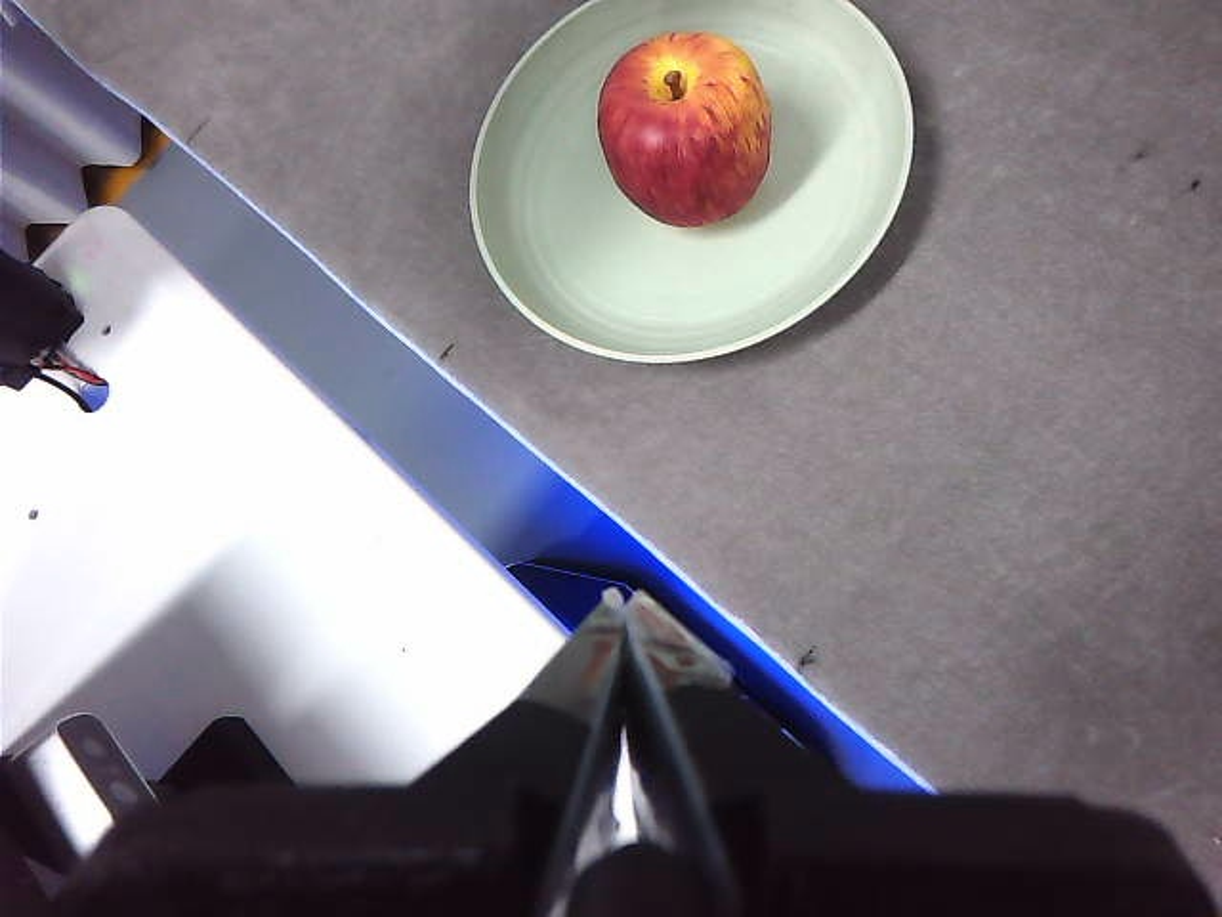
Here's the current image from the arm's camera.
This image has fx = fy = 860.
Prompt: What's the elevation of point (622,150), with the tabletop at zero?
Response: 58 millimetres.

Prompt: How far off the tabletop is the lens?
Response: 356 millimetres.

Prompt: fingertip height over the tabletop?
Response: 224 millimetres.

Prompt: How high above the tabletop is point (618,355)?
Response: 17 millimetres.

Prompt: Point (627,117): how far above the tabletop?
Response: 67 millimetres.

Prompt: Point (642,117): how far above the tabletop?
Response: 70 millimetres.

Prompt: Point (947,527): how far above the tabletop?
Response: 0 millimetres.

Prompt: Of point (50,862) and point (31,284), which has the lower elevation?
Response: Point (31,284).

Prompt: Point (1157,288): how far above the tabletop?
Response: 0 millimetres.

